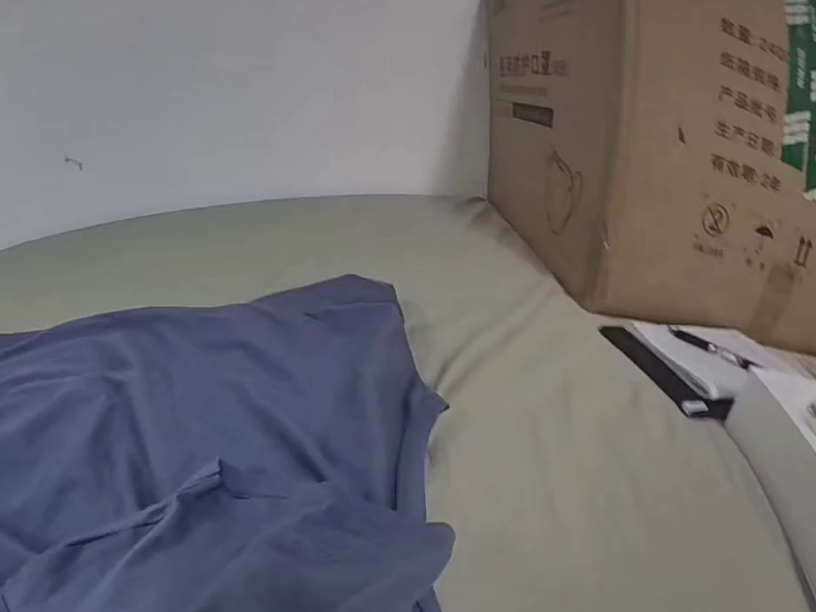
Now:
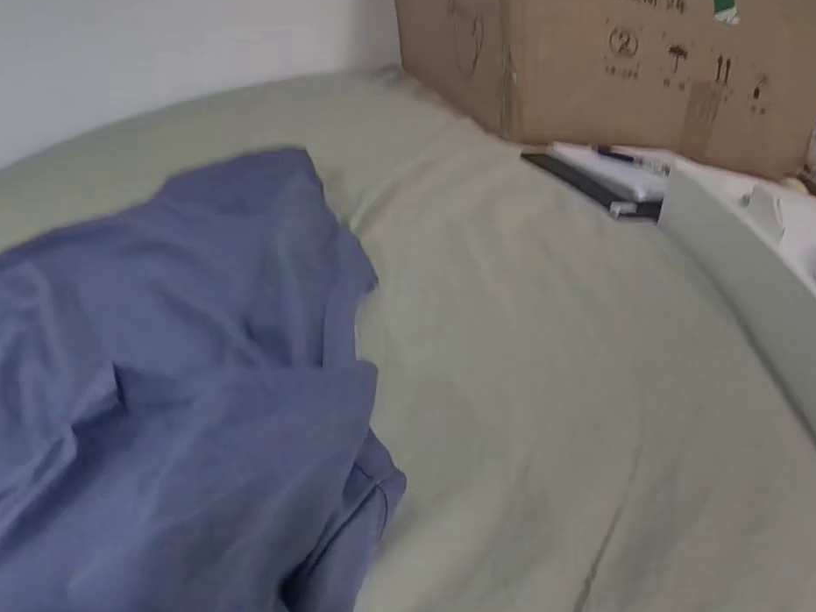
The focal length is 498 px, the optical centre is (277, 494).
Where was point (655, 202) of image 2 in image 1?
[724, 402]
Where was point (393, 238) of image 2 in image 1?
[472, 420]
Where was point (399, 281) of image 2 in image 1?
[474, 474]
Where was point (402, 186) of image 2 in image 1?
[486, 354]
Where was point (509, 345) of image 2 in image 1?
[572, 564]
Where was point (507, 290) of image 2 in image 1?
[577, 499]
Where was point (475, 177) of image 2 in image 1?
[556, 353]
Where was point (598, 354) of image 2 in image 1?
[652, 581]
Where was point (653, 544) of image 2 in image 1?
out of view
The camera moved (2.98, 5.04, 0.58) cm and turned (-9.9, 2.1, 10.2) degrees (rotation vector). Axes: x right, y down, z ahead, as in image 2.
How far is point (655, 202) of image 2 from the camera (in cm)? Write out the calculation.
Same point in image 1: (724, 402)
Lens distortion: too large to triangulate
Estimated depth ≈ 30.4 cm
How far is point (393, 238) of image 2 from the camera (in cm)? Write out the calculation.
Same point in image 1: (472, 420)
Lens distortion: too large to triangulate
Estimated depth ≈ 33.1 cm
